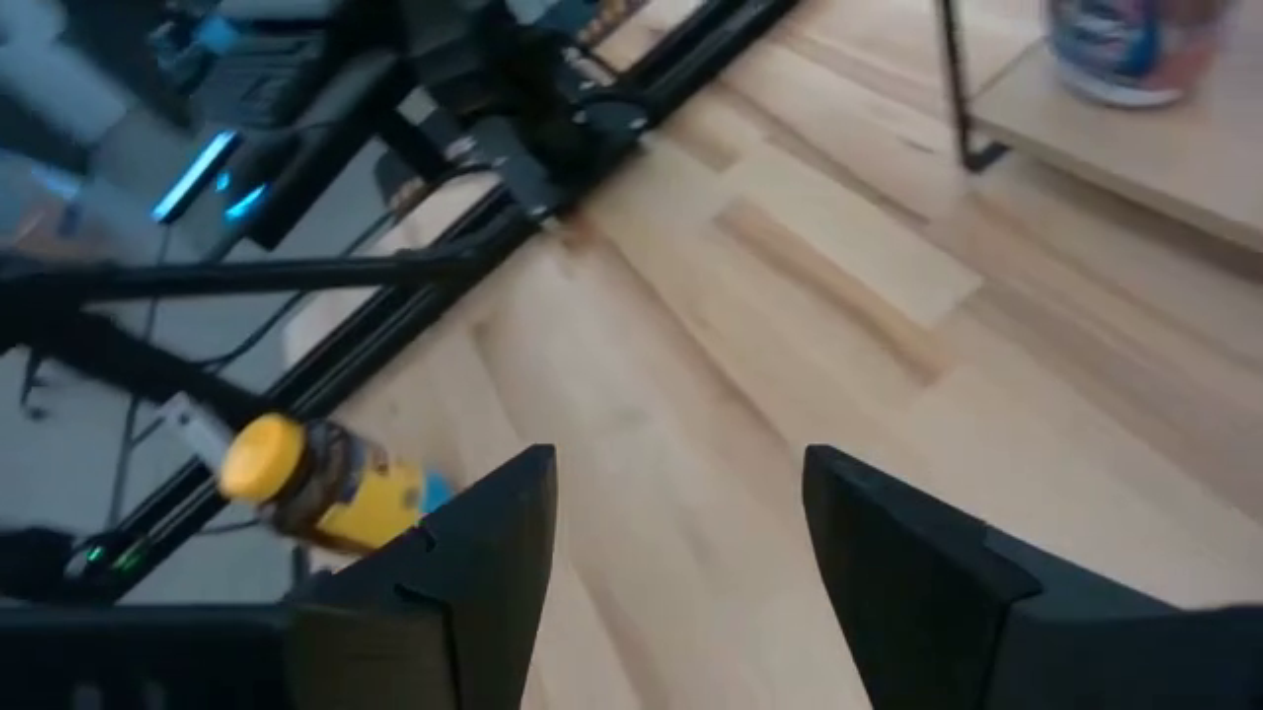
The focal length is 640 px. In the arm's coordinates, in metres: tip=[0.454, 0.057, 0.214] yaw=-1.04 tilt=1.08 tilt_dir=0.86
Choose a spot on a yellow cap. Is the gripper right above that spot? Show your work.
Yellow cap: at (265, 452)
Going straight down, the gripper lands at: (926, 676)
Offset right in the image ≈ -0.285 m
Offset up in the image ≈ 0.113 m
Image right, in the arm's axes = (cos(yaw), sin(yaw)) = (cos(-1.04), sin(-1.04)) = (0.506, -0.862)
Image up, in the arm's axes = (-sin(yaw), cos(yaw)) = (0.862, 0.506)
Move = offset right × image right + offset up × image up = -0.285 × (0.506, -0.862) + 0.113 × (0.862, 0.506) = (-0.047, 0.303) m
New position = tip + move = (0.454, 0.057) + (-0.047, 0.303) = (0.407, 0.360) m
Length of the move = √((-0.047)² + 0.303²) = 0.307 m
Lined up (within 0.02 m)? 0.307 ≥ 0.02, so no
